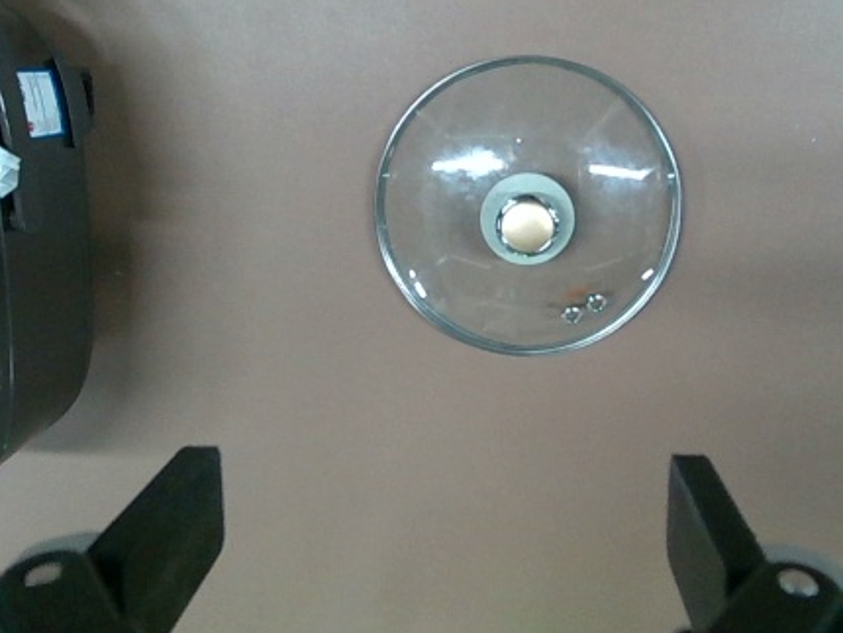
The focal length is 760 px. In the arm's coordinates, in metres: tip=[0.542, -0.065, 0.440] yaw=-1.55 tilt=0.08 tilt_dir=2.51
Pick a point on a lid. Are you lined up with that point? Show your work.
Lid: pixel (530, 185)
Spot straight below the gripper: (505, 213)
Gap right in the image ≈ 0.018 m
Gap up in the image ≈ 0.019 m
Image right, in the arm's axes = (cos(yaw), sin(yaw)) = (cos(-1.55), sin(-1.55)) = (0.021, -1.000)
Image up, in the arm's axes = (-sin(yaw), cos(yaw)) = (1.000, 0.021)
Move = gap right × image right + gap up × image up = 0.018 × (0.021, -1.000) + 0.019 × (1.000, 0.021) = (0.019, -0.018) m
Goal = tip + move = (0.542, -0.065) + (0.019, -0.018) = (0.561, -0.083) m
Length of the move = √(0.019² + (-0.018)²) = 0.026 m
Lined up (within 0.02 m)? 0.026 ≥ 0.02, so no
